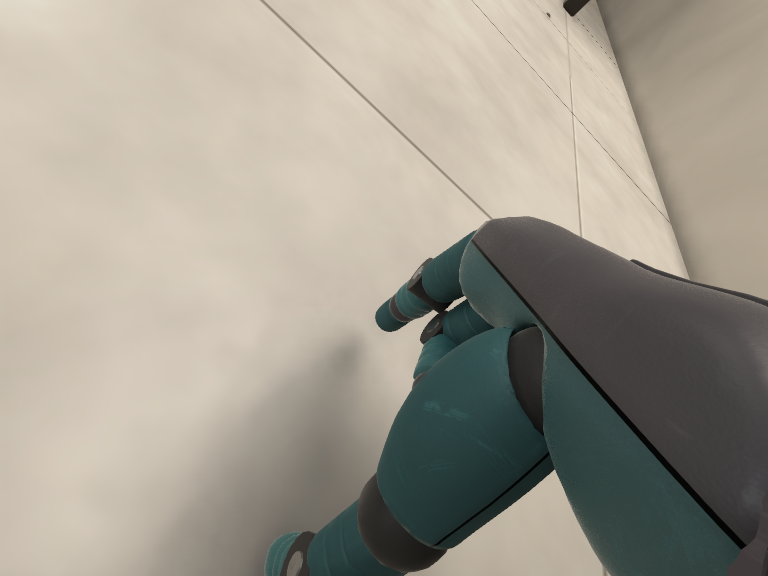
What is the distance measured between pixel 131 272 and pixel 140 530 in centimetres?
9.0

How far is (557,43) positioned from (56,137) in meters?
1.109

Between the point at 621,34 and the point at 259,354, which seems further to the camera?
the point at 621,34

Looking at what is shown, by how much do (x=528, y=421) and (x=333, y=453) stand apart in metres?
0.129

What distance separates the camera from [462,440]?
0.081 m

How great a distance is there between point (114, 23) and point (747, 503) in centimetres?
29.3

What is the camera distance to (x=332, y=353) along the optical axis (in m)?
0.211

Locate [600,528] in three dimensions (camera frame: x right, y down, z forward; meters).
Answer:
(0.030, 0.033, 0.061)

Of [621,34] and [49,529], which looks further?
[621,34]

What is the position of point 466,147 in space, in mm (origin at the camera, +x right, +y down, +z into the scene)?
(79, -134, 422)

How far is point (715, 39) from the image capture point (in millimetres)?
1167

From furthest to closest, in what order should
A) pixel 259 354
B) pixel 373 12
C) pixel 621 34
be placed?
pixel 621 34
pixel 373 12
pixel 259 354

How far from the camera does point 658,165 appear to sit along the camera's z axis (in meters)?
1.008

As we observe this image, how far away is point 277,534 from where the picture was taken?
0.159 meters

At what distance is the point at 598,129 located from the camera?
2.780 ft

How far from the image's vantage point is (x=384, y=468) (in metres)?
0.094

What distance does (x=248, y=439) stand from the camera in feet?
0.552

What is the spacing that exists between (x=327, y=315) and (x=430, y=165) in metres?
0.192

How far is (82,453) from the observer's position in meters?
0.135

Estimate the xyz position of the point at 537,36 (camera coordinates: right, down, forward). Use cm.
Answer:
(31.3, -51.3, 90.5)

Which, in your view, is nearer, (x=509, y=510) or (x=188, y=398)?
(x=188, y=398)

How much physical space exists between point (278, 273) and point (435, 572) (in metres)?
0.150

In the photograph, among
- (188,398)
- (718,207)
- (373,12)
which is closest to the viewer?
(188,398)
